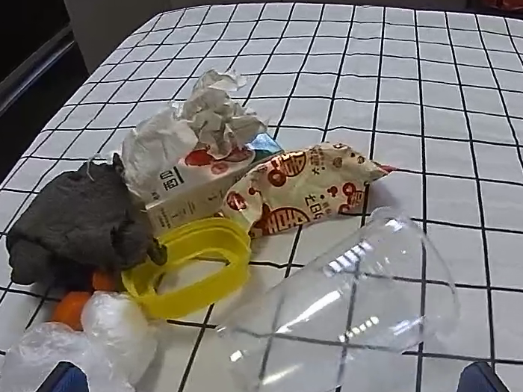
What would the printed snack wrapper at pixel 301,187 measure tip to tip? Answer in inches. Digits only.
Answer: 4.0
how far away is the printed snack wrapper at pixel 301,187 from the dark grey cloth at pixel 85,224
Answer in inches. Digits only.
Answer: 5.2
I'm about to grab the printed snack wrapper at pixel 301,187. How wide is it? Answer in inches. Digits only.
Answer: 1.8
